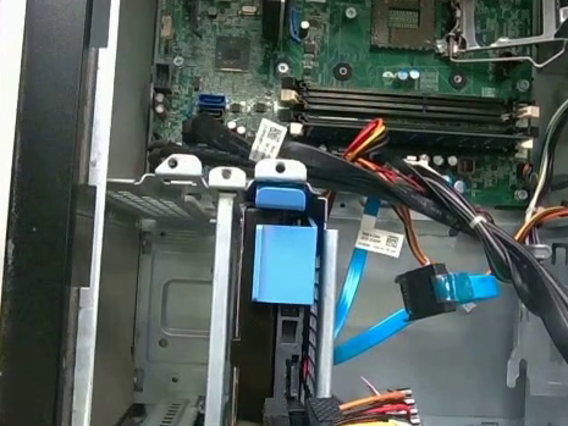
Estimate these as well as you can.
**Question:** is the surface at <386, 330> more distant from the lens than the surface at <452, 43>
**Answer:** no

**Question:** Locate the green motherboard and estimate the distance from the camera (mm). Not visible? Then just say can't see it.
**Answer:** <368, 9>, 321 mm

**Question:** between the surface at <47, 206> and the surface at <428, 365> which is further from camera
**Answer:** the surface at <428, 365>

